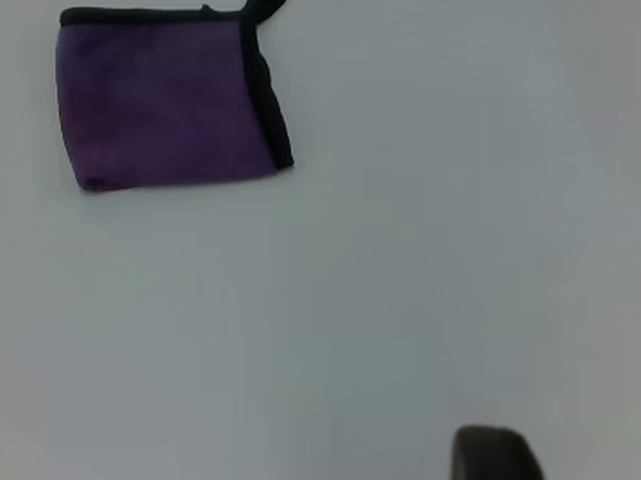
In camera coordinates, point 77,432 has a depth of 0.490 m.
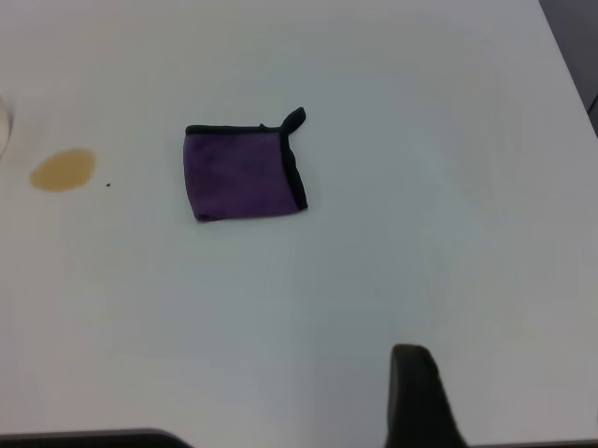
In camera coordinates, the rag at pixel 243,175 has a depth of 0.579 m.
